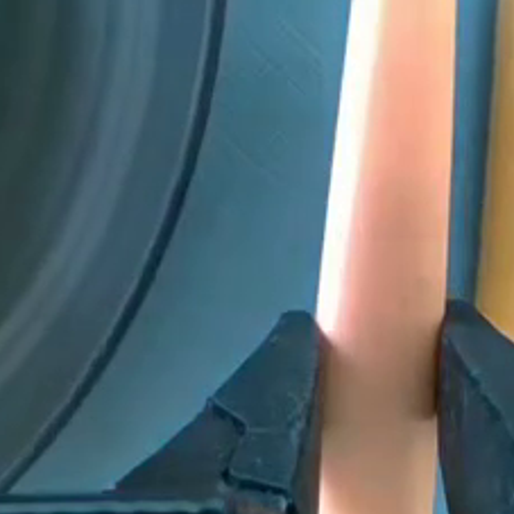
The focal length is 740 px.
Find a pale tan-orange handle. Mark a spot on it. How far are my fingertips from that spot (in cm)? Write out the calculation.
Where the fingertips would meet: at (373, 340), depth ≈ 10.9 cm
Pale tan-orange handle: at (386, 234), depth ≈ 9.6 cm
Forward = object depth - fingertip depth = 9.6 - 10.9 = -1.3 cm
Right of the fingertips ≈ 0.0 cm
Down from the fingertips ≈ -1.6 cm
Distance = √(forward² + right² + down²) = √((-1.3)² + 0.0² + (-1.6)²) = 2.1 cm
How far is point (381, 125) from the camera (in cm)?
9.6
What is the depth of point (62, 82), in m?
0.15
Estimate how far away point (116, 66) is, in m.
0.15
